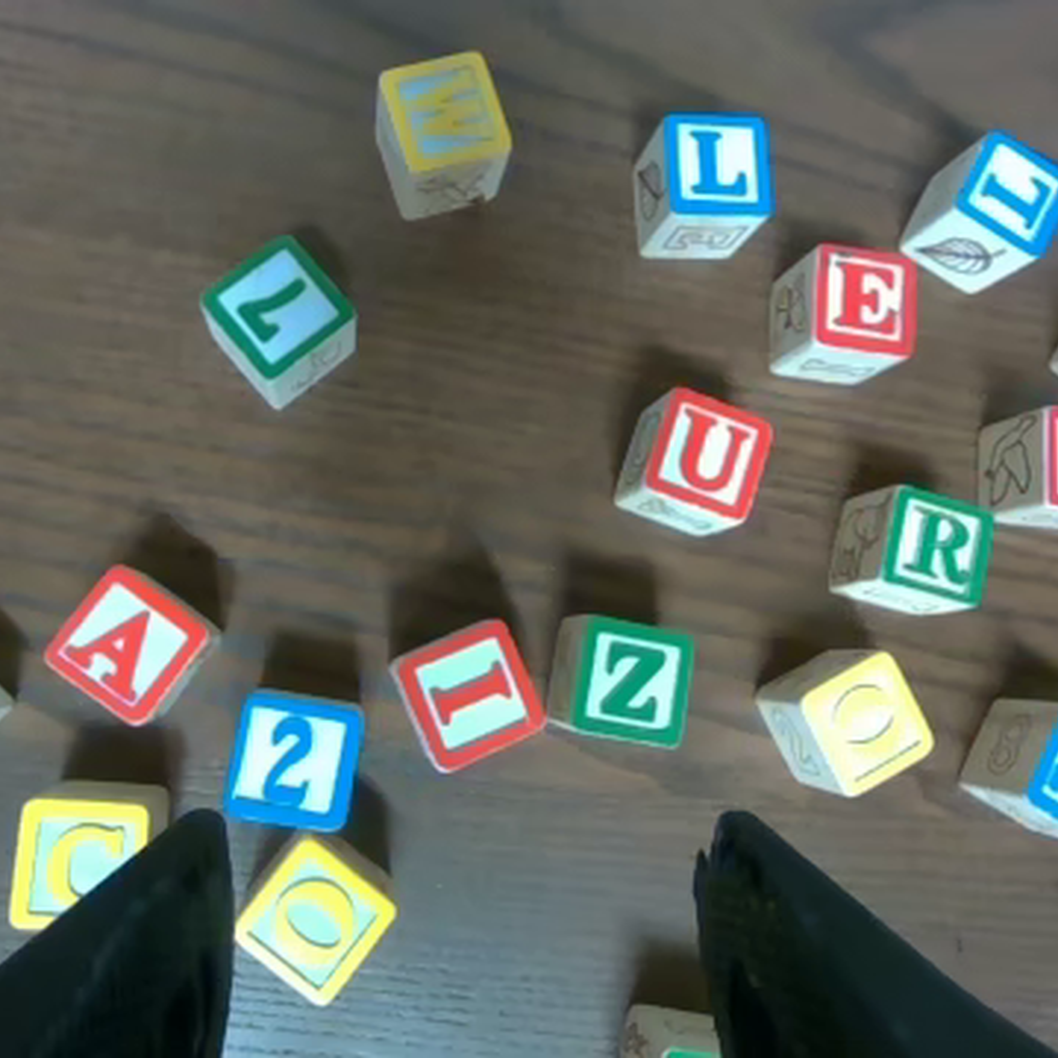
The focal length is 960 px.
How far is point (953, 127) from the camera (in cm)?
31.2
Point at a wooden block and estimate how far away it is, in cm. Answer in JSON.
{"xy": [318, 912], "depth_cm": 23.0}
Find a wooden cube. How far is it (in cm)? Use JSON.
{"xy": [442, 136], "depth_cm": 25.7}
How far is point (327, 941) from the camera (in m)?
0.23
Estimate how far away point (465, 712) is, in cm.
24.0
